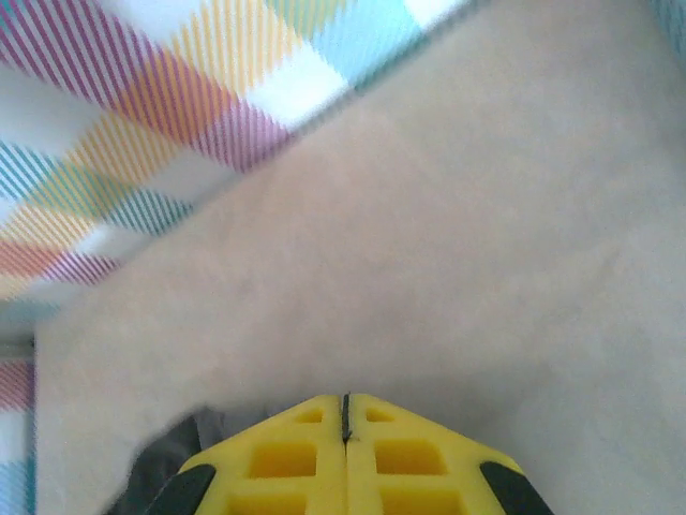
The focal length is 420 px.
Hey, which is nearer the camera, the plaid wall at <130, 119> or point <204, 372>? the plaid wall at <130, 119>
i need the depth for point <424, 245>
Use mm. about 371 mm
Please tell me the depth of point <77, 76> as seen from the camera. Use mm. about 353 mm
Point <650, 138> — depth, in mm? about 292 mm
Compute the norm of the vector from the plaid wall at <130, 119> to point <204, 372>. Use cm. about 28.9 cm
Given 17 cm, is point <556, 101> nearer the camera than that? no
